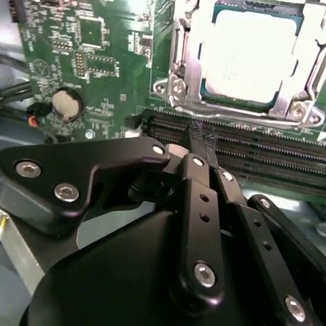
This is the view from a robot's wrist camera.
Distance of the green circuit board at (95, 61) from the lens?
A: 0.172 m
B: 0.079 m
-> A
If I drew a straight line from the cpu cover at (312, 64) to the green circuit board at (95, 61), how long would it be?
A: 0.558 m
B: 0.126 m
C: 1.177 m
D: 0.265 m
-> B
Please estimate how far the surface at (235, 302) lies from the surface at (282, 243).
A: 0.044 m
B: 0.067 m
-> A
how far is the surface at (271, 219) from the surface at (72, 131) in real life
A: 0.747 m
B: 0.347 m
C: 0.161 m
D: 1.608 m
-> C
Is the surface at (124, 104) or is the cpu cover at (312, 64) the farther one from the camera?
A: the surface at (124, 104)
B: the cpu cover at (312, 64)
-> A
